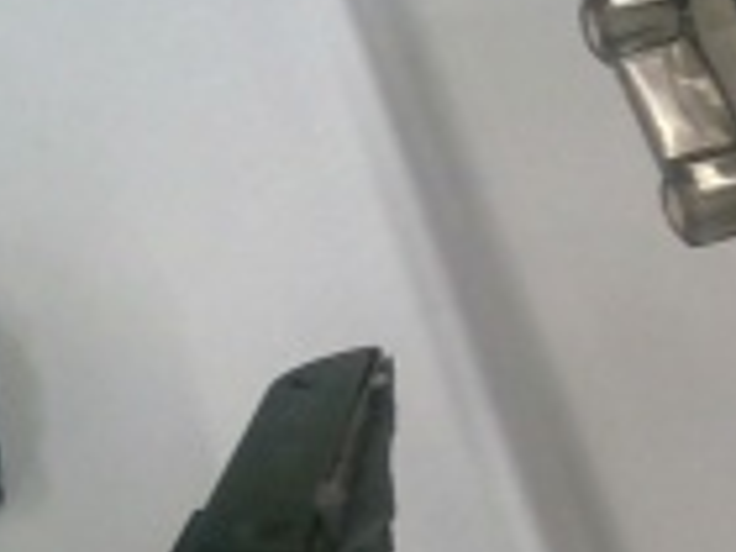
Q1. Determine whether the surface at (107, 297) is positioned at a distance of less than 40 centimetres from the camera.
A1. yes

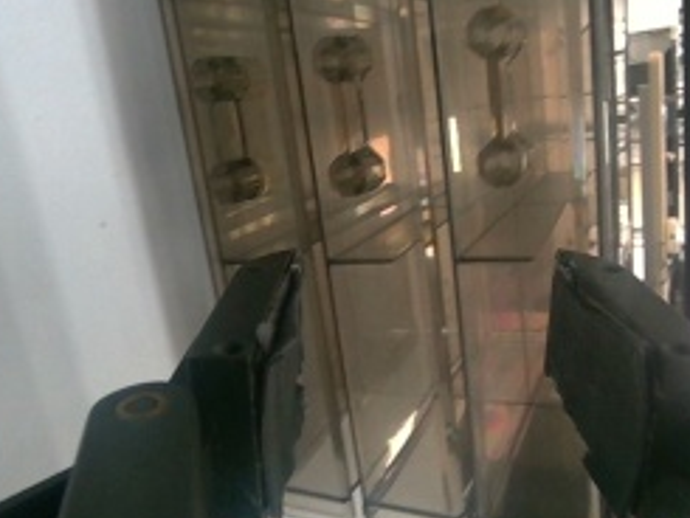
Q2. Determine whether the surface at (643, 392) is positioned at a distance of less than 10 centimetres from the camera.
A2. yes

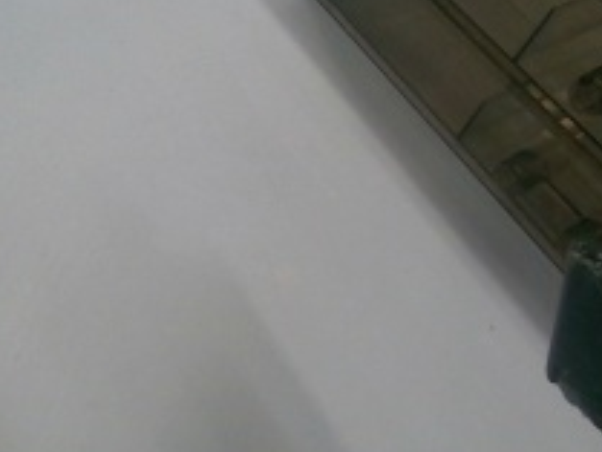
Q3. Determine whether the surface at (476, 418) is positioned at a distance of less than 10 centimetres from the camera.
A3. no

